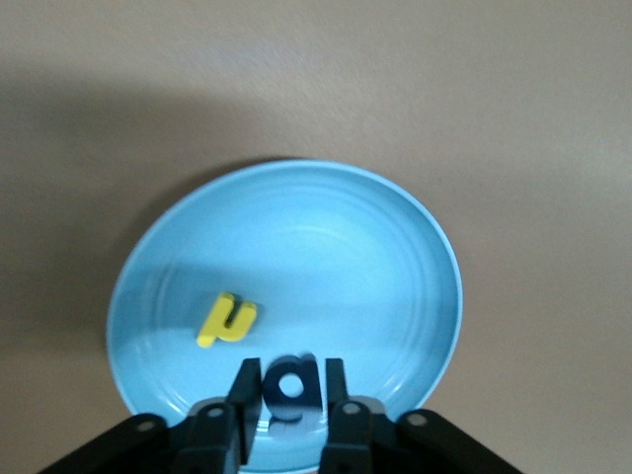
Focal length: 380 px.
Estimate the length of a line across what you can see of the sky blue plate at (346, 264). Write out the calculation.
Actual span: about 18.5 cm
Opposite edges: (112, 295), (460, 286)
Span in pixels = sqrt((460 - 112)^2 + (295 - 286)^2) = 348 px
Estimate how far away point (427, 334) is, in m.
0.242
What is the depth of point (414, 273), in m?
0.232
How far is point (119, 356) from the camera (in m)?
0.194
